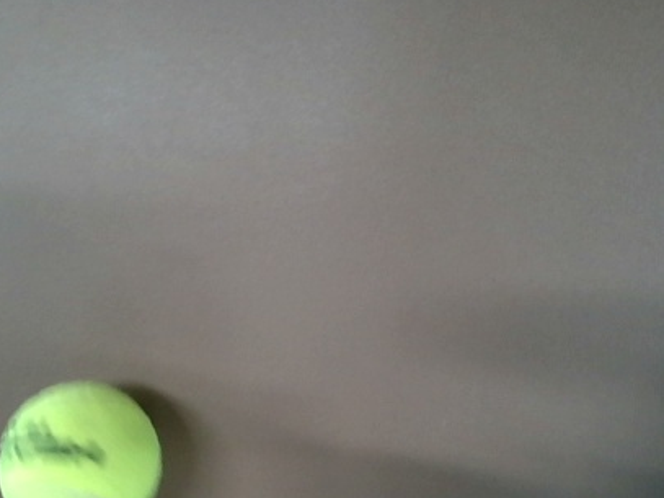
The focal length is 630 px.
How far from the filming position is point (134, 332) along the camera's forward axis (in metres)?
0.29

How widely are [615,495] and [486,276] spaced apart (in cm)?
10.5

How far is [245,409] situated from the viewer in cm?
28.0

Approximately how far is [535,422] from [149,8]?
0.782ft

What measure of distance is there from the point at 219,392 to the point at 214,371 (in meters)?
0.01

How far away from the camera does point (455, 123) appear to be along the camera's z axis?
0.26 m

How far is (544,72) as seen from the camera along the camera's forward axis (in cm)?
25.3

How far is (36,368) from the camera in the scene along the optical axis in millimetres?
295

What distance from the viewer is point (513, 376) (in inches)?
10.33

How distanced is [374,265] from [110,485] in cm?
13.8

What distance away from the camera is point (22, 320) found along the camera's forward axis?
0.29 m

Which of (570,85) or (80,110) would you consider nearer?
(570,85)

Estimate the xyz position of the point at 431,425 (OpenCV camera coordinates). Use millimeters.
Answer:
(42, 76, 268)

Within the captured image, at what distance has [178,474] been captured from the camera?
287mm

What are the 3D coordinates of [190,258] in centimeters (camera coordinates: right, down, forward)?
(-6.4, 0.5, 27.9)

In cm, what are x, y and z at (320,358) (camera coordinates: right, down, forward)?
(-0.5, 4.8, 27.4)

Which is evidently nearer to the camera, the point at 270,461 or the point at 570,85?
the point at 570,85

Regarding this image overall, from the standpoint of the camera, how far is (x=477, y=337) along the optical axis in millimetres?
263

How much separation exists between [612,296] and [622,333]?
1.6 cm

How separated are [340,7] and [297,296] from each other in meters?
0.12
